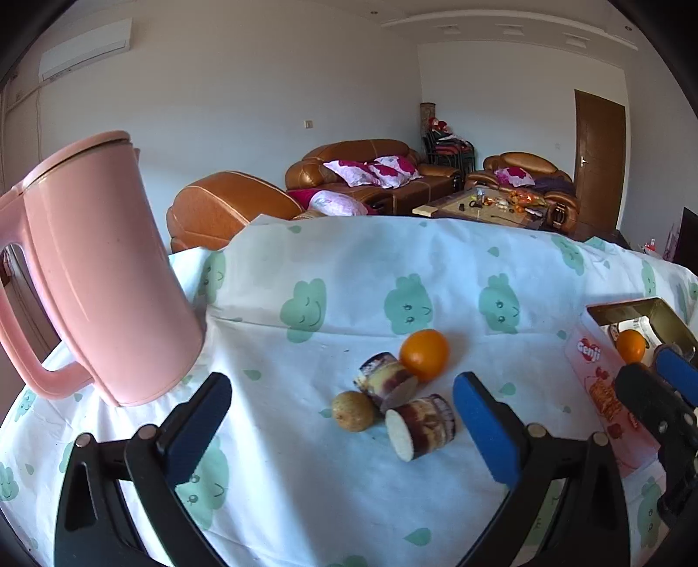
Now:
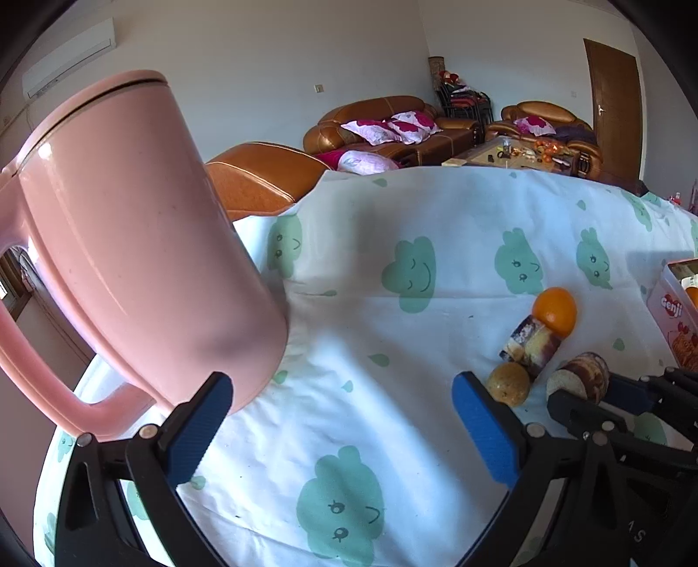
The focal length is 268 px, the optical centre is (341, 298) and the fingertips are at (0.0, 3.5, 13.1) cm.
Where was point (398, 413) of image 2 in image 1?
[252, 417]
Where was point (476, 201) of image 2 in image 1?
[378, 248]
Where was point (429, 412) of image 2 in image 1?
[276, 421]
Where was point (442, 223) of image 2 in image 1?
[340, 267]
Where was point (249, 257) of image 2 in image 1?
[178, 285]
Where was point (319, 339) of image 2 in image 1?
[218, 354]
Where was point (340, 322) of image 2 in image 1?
[235, 343]
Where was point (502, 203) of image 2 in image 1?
[404, 250]
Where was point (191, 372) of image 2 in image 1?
[124, 365]
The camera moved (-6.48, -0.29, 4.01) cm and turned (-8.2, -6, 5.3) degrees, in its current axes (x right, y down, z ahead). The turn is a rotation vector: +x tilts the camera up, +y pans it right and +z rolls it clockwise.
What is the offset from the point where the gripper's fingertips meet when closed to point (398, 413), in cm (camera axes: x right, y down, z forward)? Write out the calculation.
Match in image 1: (252, 417)
Lens distortion: too large to triangulate
Depth: about 13.0 cm
Right of the camera: about 3.0 cm
Down from the camera: about 6.1 cm
From the fingertips = (right, down, depth) - fingertips = (3.0, 6.1, 13.0) - (0.0, 3.5, 13.1) = (3.0, 2.6, -0.1) cm
Between the fingers? no
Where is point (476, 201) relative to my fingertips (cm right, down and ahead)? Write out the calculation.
Match in image 1: (378, 248)
Lens distortion: too large to triangulate
Depth: about 20.7 cm
Right of the camera: about 12.1 cm
Down from the camera: about -8.7 cm
From the fingertips = (right, down, depth) - fingertips = (12.1, -8.7, 20.7) - (0.0, 3.5, 13.1) = (12.1, -12.2, 7.6) cm
Between the fingers? no
